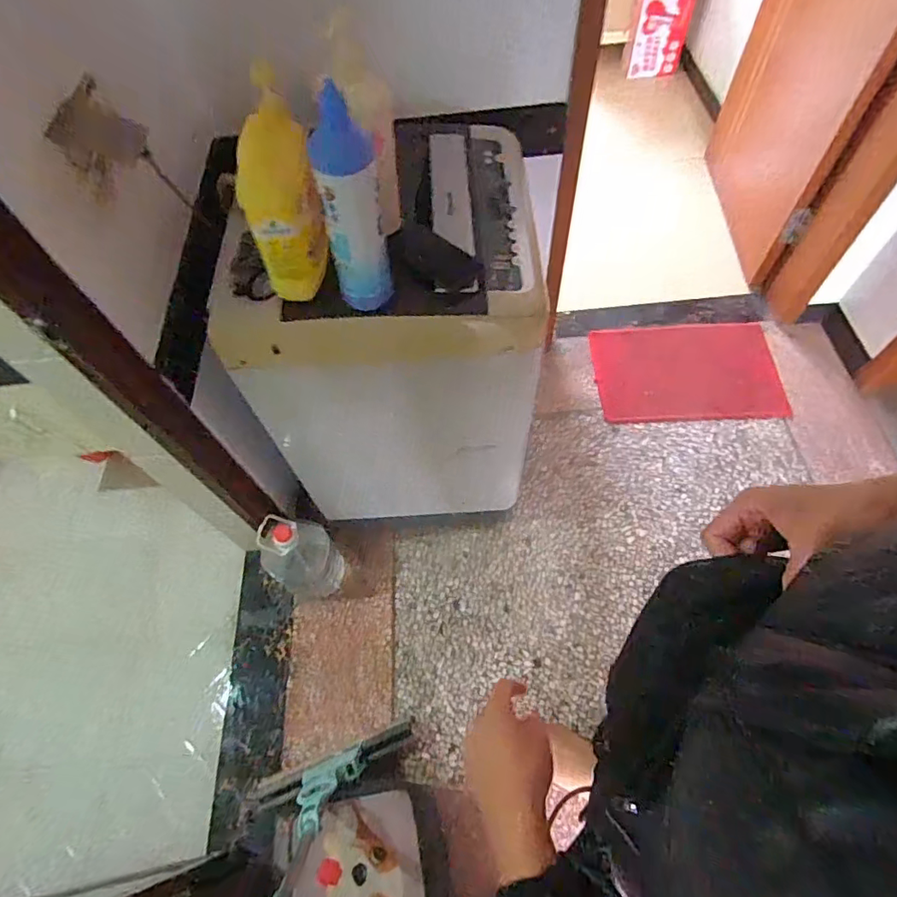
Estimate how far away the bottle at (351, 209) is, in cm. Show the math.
Endpoints: (324, 80), (378, 311)
Actual span ≈ 29.8 cm
Span in pixels = sqrt((378 - 324)^2 + (311 - 80)^2) = 237 px
Focal length ≈ 530 px
Depth = focal length * actual span / span in pixels = 530 * 29.8 / 237 = 66.6 cm
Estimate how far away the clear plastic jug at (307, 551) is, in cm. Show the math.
Endpoints: (259, 561), (345, 561)
Actual span ≈ 22.3 cm
Span in pixels = 345 - 259 = 86 px
Depth = focal length * actual span / span in pixels = 530 * 22.3 / 86 = 137.4 cm
